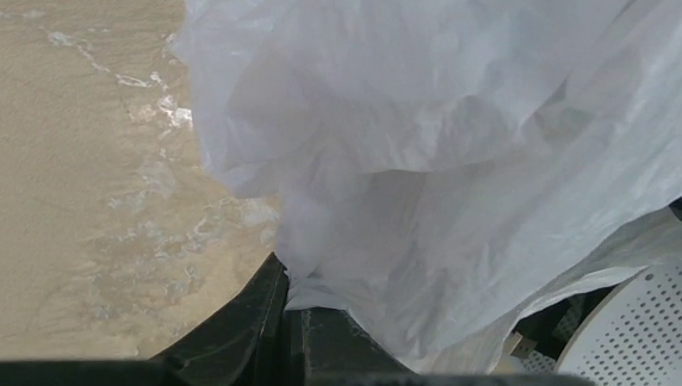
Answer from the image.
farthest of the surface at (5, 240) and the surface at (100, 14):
surface at (5, 240)
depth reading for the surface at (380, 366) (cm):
7.7
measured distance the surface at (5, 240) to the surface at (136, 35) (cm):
12.4
